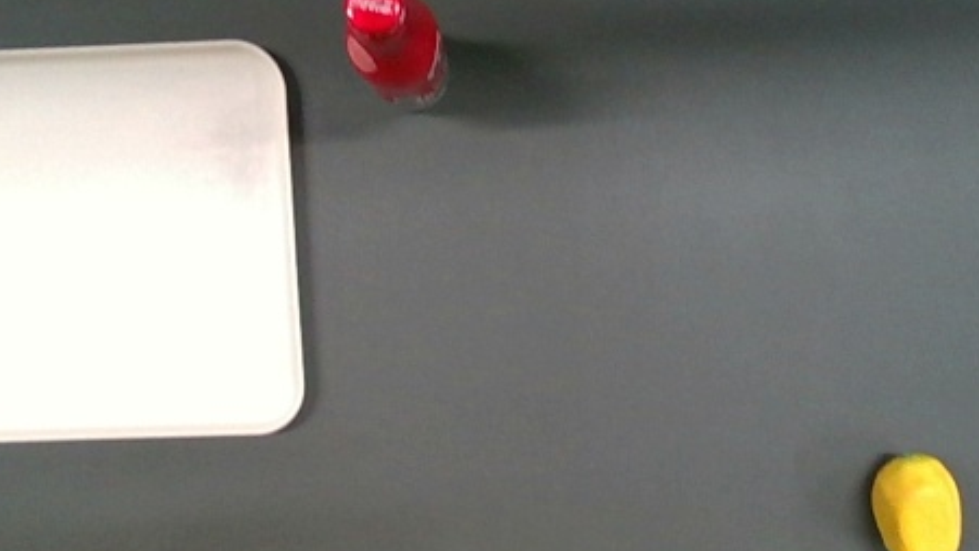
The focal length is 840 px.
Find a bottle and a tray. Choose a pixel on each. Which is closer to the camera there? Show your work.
Bottle: at (396, 48), depth: about 40.9 cm
Tray: at (20, 244), depth: about 57.6 cm
Compare the depths: 40.9 < 57.6
Answer: bottle
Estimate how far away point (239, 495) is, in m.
0.601
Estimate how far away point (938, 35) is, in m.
0.553
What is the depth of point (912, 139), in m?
0.563
